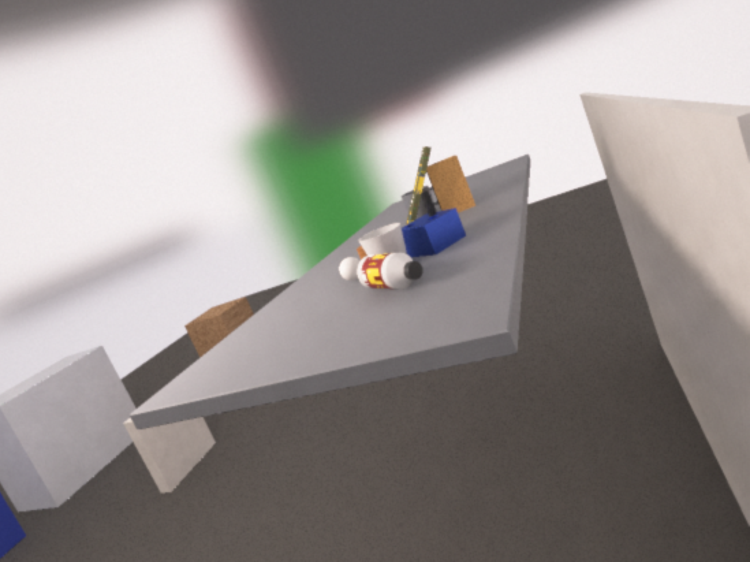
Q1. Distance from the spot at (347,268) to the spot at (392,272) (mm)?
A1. 223

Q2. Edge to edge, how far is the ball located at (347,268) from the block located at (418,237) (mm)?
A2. 94

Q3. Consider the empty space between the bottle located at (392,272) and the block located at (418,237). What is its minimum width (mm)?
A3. 106

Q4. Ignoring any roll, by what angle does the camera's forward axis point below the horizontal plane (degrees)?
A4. 14

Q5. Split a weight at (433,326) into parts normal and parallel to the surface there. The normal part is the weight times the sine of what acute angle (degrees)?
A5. 90

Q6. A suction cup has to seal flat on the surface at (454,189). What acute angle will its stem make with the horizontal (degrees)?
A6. 0

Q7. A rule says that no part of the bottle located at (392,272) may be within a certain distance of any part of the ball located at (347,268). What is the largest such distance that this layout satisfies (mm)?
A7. 107

